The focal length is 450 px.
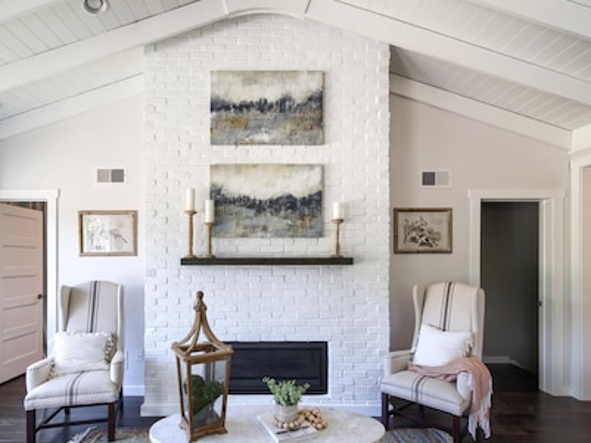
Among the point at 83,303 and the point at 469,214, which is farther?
the point at 469,214

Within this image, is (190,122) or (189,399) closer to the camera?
(189,399)

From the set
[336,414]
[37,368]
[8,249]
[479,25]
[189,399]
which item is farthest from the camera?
[8,249]

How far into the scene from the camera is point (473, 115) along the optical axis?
4606mm

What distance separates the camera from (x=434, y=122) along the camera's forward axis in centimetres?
462

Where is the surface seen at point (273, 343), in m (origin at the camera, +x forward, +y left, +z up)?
(3.84, 0.20, -1.07)

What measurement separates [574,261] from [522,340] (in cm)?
153

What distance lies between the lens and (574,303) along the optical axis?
15.0 feet

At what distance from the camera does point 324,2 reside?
153 inches

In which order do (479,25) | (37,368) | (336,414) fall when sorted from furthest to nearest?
1. (479,25)
2. (37,368)
3. (336,414)

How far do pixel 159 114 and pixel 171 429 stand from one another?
106 inches

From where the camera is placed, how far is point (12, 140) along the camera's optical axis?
4.19 meters

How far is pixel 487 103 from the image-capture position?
15.1ft

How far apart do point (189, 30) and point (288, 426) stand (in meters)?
3.27

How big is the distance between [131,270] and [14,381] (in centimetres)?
189

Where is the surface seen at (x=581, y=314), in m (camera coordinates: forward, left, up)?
(4.51, -2.64, -0.89)

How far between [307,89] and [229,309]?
205 cm

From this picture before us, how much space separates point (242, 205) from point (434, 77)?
2.14 m

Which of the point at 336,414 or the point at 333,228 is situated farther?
the point at 333,228

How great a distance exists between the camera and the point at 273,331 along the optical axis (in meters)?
3.85

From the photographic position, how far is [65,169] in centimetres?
422

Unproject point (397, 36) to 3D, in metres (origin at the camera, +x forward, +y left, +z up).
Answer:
(3.91, -0.80, 1.49)

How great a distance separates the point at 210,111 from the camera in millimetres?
3945
